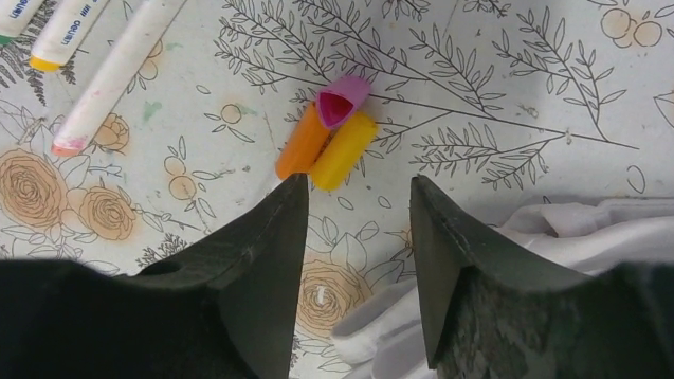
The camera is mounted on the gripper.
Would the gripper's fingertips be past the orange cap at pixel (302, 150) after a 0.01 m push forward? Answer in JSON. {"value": false}
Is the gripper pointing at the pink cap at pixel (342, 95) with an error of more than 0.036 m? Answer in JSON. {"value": false}
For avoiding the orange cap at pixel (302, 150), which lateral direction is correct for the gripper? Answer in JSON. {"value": "right"}
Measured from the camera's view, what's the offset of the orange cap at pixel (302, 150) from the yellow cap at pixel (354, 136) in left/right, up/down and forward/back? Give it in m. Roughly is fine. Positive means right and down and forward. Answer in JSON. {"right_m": -0.02, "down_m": 0.01, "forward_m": 0.00}
